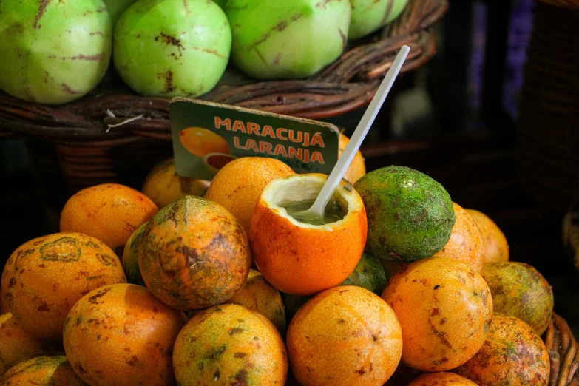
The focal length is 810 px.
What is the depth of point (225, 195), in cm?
58.2
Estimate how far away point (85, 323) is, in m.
0.506
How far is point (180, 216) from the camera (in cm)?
51.1
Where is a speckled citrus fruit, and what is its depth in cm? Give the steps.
Location: (121, 337)
Endpoints: (65, 331), (173, 342)
Apparent span = √((173 - 65)² + (342 - 331)²) = 109 px
Real span ≈ 6.8 cm
Distance = focal length · real span / apparent span = 810 · 6.8 / 109 = 50.5 cm
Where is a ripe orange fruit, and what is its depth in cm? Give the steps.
Location: (303, 241)
Endpoints: (268, 281), (350, 185)
Apparent span = √((350 - 268)² + (281 - 185)²) = 126 px
Real span ≈ 8.1 cm
Distance = focal length · real span / apparent span = 810 · 8.1 / 126 = 52.1 cm
